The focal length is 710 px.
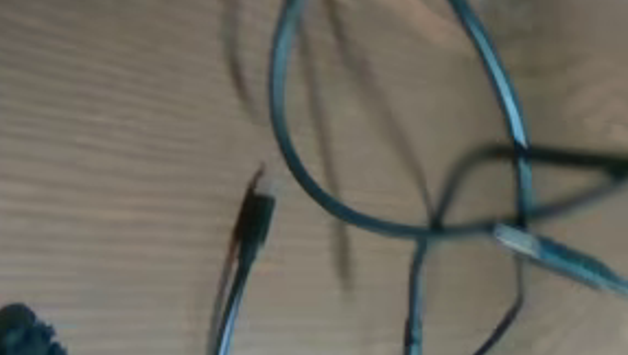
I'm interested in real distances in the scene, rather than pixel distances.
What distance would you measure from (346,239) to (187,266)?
3.53 inches

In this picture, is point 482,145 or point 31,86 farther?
point 482,145

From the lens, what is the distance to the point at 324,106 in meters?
0.30

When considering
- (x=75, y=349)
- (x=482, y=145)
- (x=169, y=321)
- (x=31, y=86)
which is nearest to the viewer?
(x=31, y=86)

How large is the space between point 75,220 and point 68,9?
2.44 inches

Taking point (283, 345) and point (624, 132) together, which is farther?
point (624, 132)

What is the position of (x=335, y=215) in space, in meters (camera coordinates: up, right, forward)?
(-0.016, 0.010, 0.314)

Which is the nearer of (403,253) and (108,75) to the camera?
(108,75)

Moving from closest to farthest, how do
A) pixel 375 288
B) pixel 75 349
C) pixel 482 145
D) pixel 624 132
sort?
pixel 75 349, pixel 375 288, pixel 482 145, pixel 624 132

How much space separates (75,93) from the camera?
0.694ft

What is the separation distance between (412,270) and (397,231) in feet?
0.09

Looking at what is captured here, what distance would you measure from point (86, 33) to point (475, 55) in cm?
24.3

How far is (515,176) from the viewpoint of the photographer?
45.2 centimetres

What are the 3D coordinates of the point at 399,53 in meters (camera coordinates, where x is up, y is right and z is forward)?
(0.059, 0.041, 0.335)

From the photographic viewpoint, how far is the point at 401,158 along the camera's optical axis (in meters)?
0.35

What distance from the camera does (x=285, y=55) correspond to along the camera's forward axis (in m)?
0.28

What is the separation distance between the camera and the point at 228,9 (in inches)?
9.89

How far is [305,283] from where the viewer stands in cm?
30.4

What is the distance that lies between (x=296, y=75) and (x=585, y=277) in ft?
1.29

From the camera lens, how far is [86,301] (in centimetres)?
22.5

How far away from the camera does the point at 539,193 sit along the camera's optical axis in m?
0.48

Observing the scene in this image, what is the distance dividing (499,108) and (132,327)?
26.7 centimetres

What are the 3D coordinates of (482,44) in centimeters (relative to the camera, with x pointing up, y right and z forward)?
(7.5, 9.6, 39.3)
